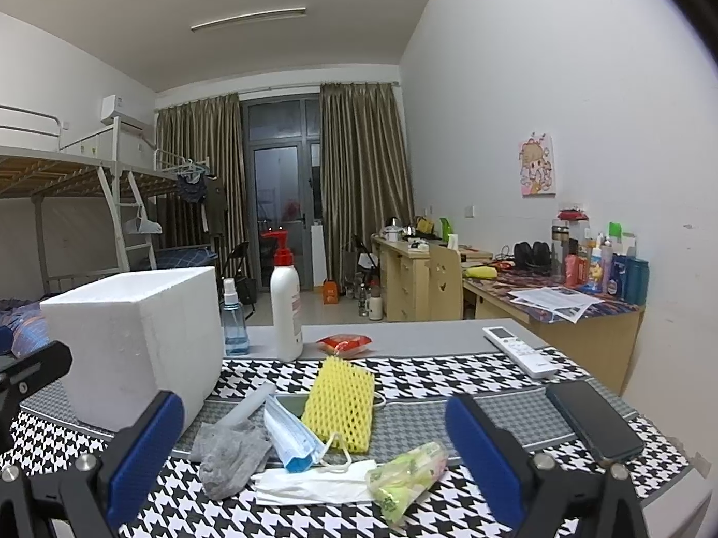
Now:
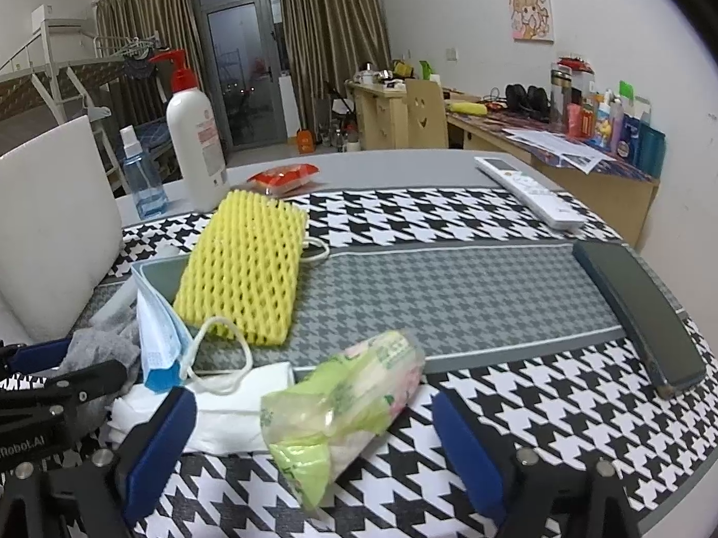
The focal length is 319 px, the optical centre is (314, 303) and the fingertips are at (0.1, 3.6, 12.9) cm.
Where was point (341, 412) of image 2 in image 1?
[413, 472]
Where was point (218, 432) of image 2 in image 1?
[338, 491]
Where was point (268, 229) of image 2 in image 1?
[355, 385]
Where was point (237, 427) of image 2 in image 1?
[349, 489]
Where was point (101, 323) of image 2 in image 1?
[229, 426]
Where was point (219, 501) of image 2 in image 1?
[338, 527]
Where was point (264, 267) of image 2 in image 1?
[354, 407]
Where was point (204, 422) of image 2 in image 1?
[329, 486]
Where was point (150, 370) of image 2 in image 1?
[293, 458]
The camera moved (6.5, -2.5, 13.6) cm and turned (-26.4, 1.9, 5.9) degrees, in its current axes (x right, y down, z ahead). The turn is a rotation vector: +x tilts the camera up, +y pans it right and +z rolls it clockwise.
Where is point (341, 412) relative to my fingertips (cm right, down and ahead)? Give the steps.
Same point in image 1: (413, 472)
Lens distortion: too large to triangulate
Depth: about 11.0 cm
Right of the camera: about 1.0 cm
Down from the camera: about 3.9 cm
From the fingertips = (right, down, depth) - fingertips = (1.0, 3.9, 11.0) - (0.1, 3.6, 12.9) = (0.9, 0.3, -1.9) cm
Would the fingertips close on that exact spot? yes
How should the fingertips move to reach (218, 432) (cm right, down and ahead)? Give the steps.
Same point in image 1: (338, 491)
Lens distortion: too large to triangulate
Depth: about 13.4 cm
Right of the camera: about -4.4 cm
Down from the camera: about 6.0 cm
From the fingertips = (right, down, depth) - fingertips = (-4.4, 6.0, 13.4) - (0.1, 3.6, 12.9) = (-4.5, 2.4, 0.5) cm
Would the fingertips close on that exact spot? no
